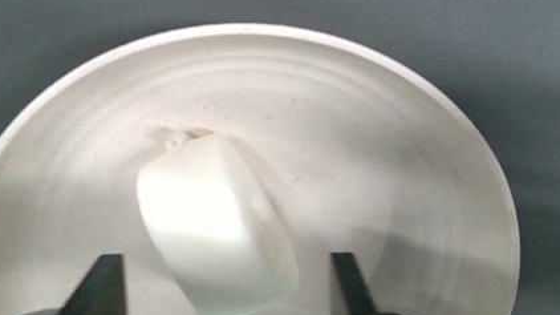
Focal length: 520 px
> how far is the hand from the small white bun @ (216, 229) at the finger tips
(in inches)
It's 0.9in.
